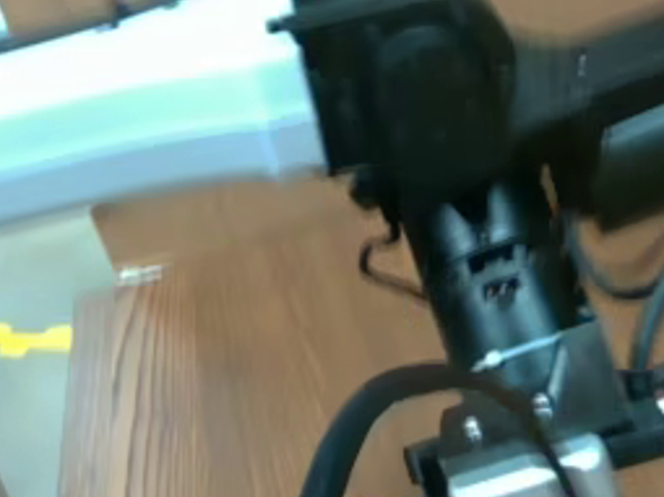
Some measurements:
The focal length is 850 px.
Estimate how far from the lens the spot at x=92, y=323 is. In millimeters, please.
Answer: Maybe 988 millimeters.
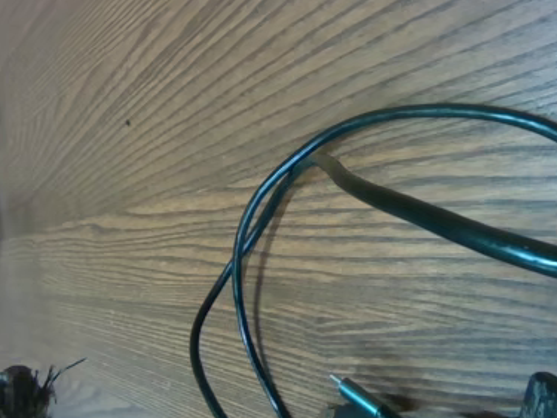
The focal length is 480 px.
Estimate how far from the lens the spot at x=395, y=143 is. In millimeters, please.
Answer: Maybe 192 millimeters.
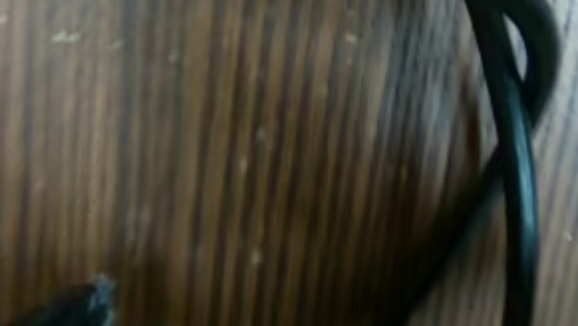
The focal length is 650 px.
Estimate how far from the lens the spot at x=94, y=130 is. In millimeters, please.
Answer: Maybe 111 millimeters.
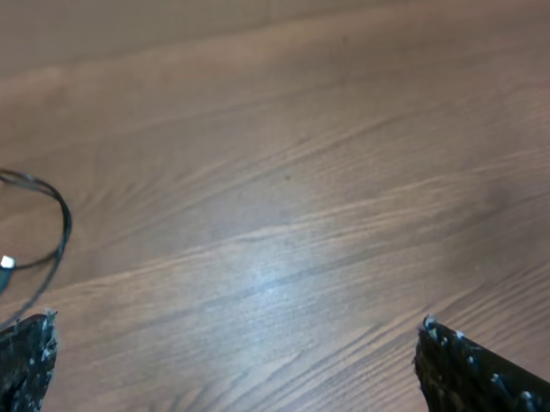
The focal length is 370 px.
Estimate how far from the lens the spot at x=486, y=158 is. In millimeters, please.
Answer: Maybe 615 millimeters.
